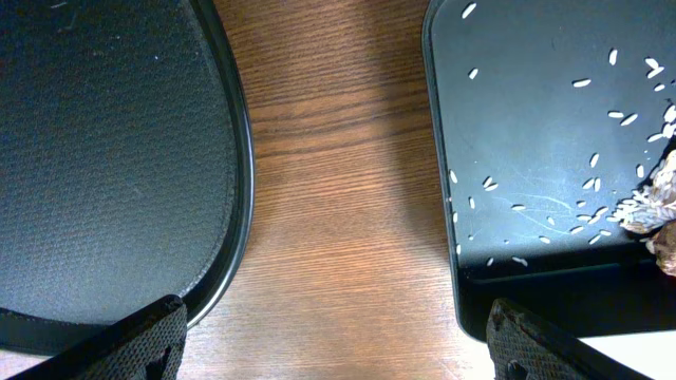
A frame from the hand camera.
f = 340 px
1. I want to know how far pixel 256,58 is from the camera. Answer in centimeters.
~17.2 cm
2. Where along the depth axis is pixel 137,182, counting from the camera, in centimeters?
~20.7 cm
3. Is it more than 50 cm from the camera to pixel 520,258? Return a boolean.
False
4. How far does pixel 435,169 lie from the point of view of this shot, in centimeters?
~19.0 cm
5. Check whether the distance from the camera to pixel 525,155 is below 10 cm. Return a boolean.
False
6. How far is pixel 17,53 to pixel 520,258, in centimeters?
~30.2 cm
